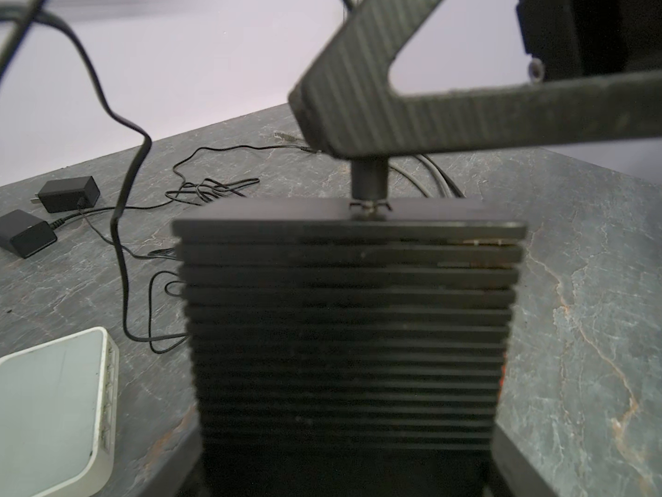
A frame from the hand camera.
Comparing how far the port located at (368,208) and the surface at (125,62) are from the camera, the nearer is the port located at (368,208).
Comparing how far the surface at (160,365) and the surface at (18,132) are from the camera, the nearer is the surface at (160,365).
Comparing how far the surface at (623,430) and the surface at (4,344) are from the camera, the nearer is the surface at (623,430).
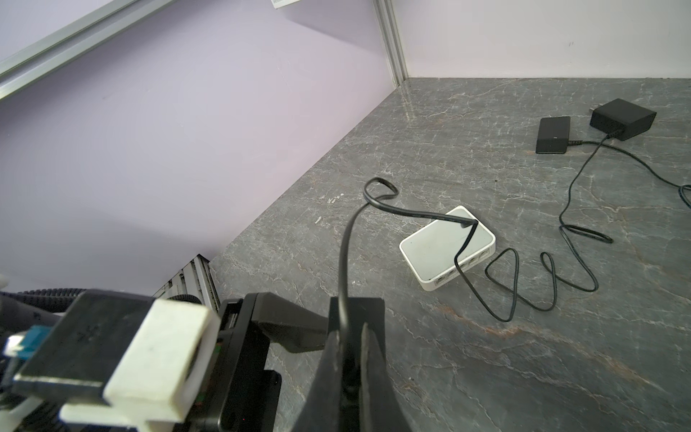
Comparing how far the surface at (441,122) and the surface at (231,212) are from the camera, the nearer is the surface at (441,122).
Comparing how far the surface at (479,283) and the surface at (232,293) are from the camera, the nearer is the surface at (479,283).
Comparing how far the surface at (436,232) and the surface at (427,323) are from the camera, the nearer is the surface at (427,323).
